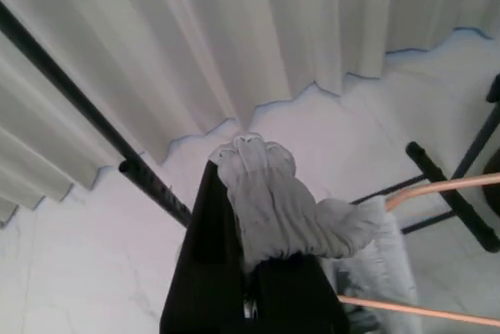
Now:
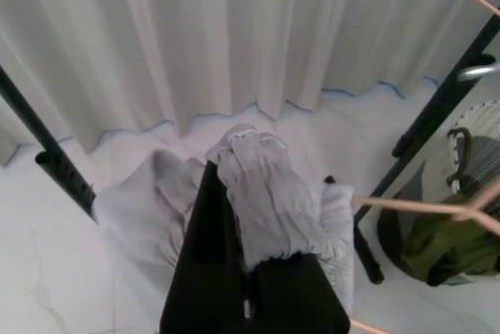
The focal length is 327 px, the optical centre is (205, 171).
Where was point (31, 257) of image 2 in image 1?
[127, 267]
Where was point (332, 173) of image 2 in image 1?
[413, 138]
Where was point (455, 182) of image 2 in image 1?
out of view
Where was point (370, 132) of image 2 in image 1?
[453, 86]
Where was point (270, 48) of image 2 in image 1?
[320, 22]
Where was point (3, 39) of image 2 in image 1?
[72, 75]
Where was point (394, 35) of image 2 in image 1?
out of view
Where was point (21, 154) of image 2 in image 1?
[102, 176]
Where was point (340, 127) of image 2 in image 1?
[415, 88]
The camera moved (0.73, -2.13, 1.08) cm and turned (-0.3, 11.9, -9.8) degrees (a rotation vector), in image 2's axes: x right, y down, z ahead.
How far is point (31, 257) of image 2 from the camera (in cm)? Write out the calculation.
Same point in image 1: (127, 267)
Lens distortion: small
With the camera's turn undone = (127, 267) rotated by (0.3, -11.9, 9.8) degrees = (34, 251)
Parallax in y = 251 - 257 = -6 px, too small to triangulate
Estimated depth: about 119.2 cm
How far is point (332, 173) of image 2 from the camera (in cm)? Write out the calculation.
Same point in image 1: (413, 138)
Lens distortion: small
With the camera's turn undone = (413, 138) rotated by (0.3, -11.9, 9.8) degrees = (330, 167)
Parallax in y = 167 - 173 = -6 px, too small to triangulate
Estimated depth: about 129.5 cm
